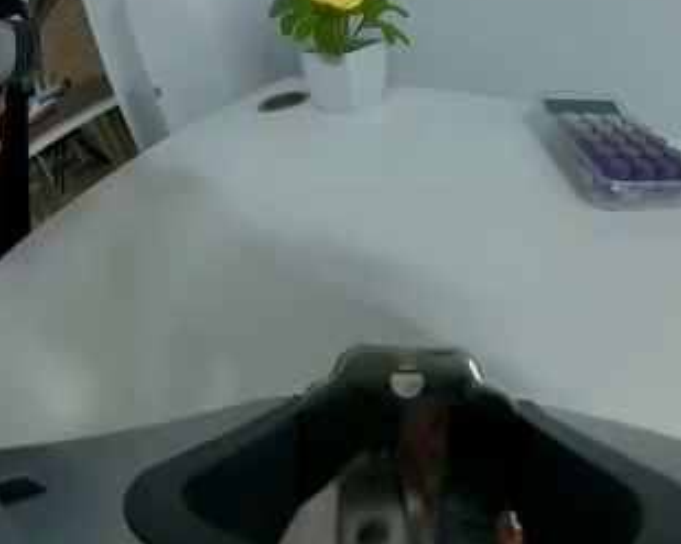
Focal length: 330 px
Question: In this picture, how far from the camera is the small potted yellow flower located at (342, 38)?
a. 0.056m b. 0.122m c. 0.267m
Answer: c

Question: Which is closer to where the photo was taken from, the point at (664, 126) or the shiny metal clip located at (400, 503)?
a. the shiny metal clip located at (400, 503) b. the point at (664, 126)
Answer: a

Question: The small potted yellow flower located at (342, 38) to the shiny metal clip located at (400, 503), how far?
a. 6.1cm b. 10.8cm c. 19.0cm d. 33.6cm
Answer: d

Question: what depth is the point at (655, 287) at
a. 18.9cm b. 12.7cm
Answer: b

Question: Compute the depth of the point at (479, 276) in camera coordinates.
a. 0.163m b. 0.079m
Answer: a

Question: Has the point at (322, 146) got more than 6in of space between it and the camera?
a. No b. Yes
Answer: b

